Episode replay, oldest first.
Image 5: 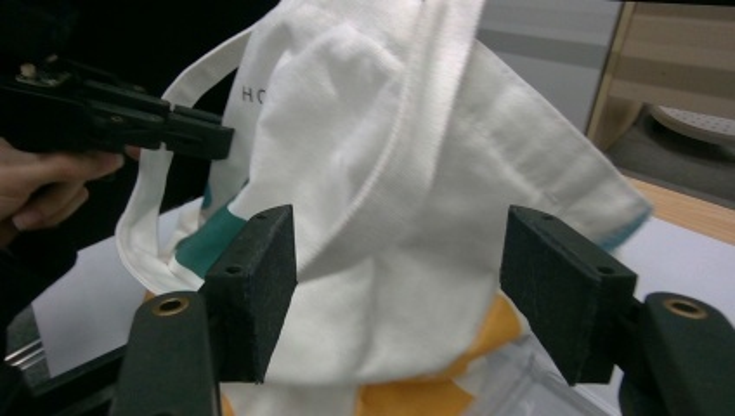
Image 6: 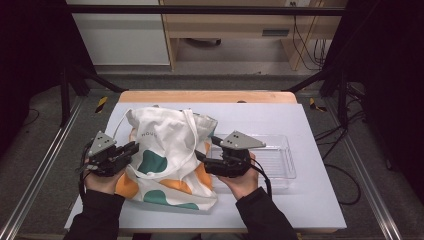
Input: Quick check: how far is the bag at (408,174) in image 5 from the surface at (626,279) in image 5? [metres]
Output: roughly 0.085 m
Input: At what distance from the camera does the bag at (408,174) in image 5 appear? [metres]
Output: roughly 0.142 m
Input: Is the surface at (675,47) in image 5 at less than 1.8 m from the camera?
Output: yes
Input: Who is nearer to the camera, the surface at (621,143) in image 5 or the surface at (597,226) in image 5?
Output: the surface at (597,226) in image 5
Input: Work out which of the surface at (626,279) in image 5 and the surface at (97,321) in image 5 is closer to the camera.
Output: the surface at (626,279) in image 5
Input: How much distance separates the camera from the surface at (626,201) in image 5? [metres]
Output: roughly 0.154 m
